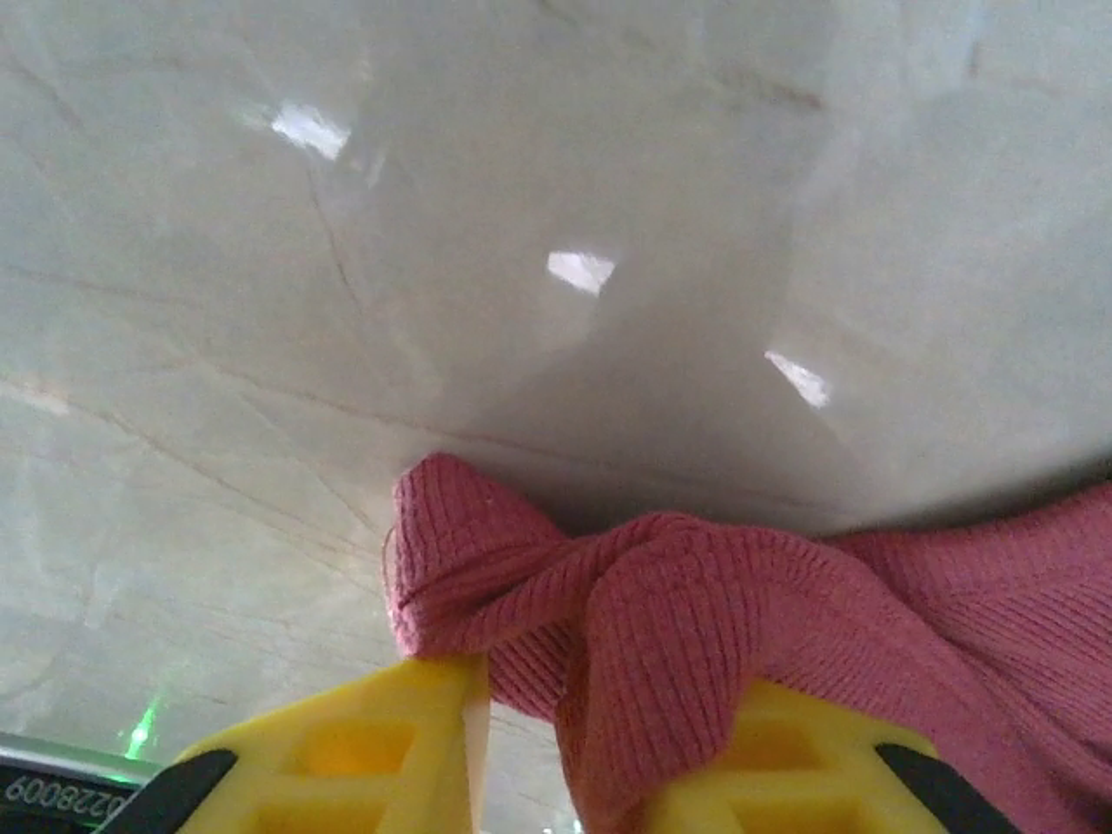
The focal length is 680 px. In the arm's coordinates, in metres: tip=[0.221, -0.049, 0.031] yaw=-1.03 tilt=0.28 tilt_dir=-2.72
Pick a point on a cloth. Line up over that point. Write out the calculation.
Cloth: at (628, 635)
Where the gripper would land: (551, 677)
Error right in the image ≈ 0.008 m
Error up in the image ≈ 0.025 m
Image right, in the arm's axes = (cos(yaw), sin(yaw)) = (cos(-1.03), sin(-1.03)) = (0.515, -0.857)
Image up, in the arm's axes = (-sin(yaw), cos(yaw)) = (0.857, 0.515)
Move = error right × image right + error up × image up = 0.008 × (0.515, -0.857) + 0.025 × (0.857, 0.515) = (0.026, 0.006) m
Goal = tip + move = (0.221, -0.049) + (0.026, 0.006) = (0.247, -0.043) m
Length of the move = √(0.026² + 0.006²) = 0.027 m
Lined up before moving (within 0.02 m)? 0.027 ≥ 0.02, so no
